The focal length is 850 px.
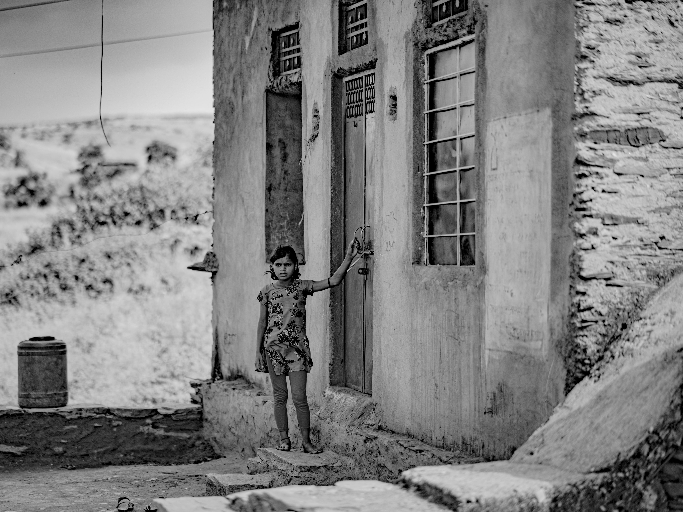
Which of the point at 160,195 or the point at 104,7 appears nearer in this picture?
the point at 104,7

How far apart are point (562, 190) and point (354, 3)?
2.90m

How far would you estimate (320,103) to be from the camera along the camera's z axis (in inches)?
269

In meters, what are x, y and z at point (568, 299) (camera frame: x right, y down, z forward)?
(1.12, 0.21, 4.20)

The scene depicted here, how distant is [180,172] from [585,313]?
2321 centimetres

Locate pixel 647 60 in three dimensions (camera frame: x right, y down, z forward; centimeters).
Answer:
(157, -101, 437)

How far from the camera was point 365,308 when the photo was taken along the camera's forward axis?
6.49 meters

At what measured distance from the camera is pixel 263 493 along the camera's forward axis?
3788mm

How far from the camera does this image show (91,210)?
959 inches

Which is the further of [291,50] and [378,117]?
[291,50]

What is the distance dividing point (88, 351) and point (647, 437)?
15.2 meters

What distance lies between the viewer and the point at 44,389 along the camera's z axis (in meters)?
8.94

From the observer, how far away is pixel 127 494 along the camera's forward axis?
6.96m

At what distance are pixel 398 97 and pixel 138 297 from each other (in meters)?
15.4

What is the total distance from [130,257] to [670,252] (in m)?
18.4

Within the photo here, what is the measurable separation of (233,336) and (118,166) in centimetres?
1962

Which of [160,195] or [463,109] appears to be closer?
[463,109]

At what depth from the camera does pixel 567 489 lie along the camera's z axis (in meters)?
3.49

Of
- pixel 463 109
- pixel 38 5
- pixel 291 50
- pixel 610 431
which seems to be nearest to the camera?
pixel 610 431

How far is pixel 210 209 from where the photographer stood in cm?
2404

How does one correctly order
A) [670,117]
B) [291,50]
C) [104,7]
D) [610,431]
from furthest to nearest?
[104,7]
[291,50]
[670,117]
[610,431]

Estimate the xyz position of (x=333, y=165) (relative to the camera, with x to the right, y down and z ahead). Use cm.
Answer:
(-6, -71, 666)

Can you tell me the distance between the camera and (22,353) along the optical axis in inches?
356
